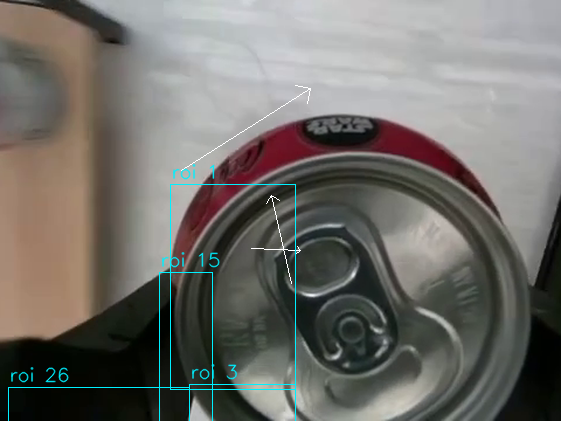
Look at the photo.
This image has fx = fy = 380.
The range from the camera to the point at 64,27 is 20.3 cm.
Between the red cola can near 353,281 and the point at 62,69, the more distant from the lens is the point at 62,69.
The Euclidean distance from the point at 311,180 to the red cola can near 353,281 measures 1.8 cm.
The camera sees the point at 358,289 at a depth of 6.4 cm.
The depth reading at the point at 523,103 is 25.0 cm.
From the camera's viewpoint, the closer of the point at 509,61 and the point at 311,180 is the point at 311,180.
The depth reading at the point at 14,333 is 24.5 cm.
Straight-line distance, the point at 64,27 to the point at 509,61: 27.0 cm.
